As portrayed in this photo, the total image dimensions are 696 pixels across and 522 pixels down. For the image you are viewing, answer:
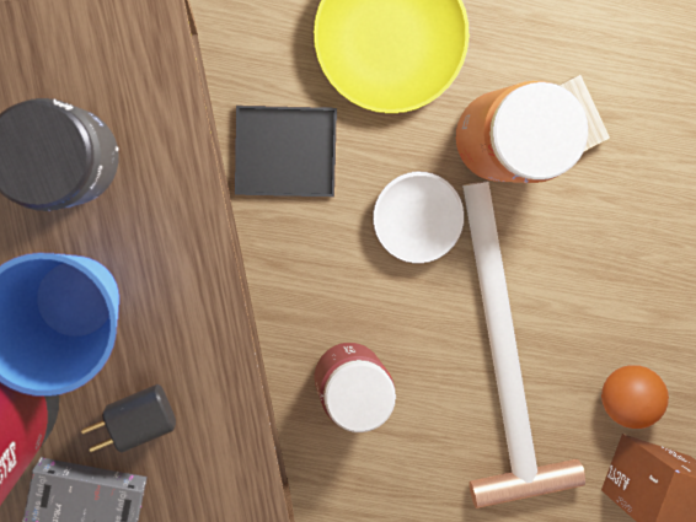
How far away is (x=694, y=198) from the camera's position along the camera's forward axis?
966mm

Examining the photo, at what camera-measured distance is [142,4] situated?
0.589 metres

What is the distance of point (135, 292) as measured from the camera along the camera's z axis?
1.989 ft

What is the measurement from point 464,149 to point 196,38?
0.272 metres

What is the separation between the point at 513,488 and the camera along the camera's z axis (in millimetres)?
946

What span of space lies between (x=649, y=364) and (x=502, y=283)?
0.182m

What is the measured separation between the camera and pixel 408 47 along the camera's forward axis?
914mm

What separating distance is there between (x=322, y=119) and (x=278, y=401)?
0.915ft

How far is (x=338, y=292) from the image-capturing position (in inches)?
36.78

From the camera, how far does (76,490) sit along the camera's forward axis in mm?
586

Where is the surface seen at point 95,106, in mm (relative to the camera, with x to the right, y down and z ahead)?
(-159, -98, 592)

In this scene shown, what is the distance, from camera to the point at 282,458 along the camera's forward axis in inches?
36.56

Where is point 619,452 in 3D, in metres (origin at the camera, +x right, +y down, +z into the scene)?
(0.271, 0.192, 0.974)

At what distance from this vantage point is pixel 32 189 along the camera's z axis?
0.491 metres

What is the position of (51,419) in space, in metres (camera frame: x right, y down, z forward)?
(-0.184, 0.098, 0.581)
